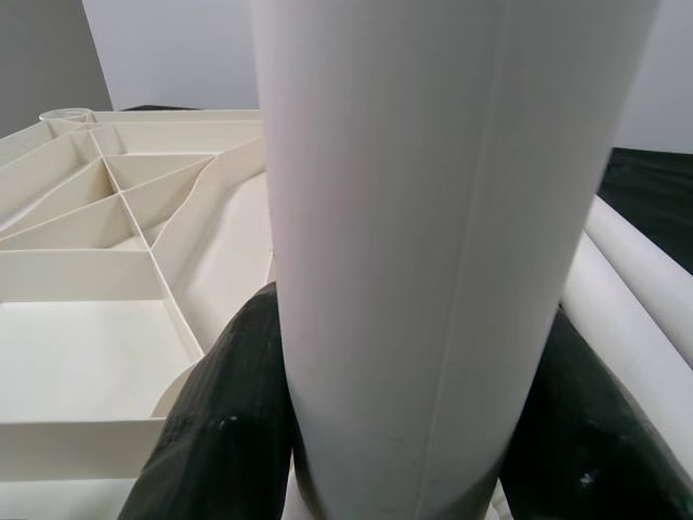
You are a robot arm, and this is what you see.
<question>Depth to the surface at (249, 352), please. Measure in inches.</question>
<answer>2.4 in</answer>
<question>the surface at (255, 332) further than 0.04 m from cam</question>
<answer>yes</answer>
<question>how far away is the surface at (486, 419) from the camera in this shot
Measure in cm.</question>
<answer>5.6 cm</answer>
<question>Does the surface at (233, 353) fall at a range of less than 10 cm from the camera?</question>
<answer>yes</answer>
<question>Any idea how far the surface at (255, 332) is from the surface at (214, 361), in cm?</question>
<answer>0.7 cm</answer>
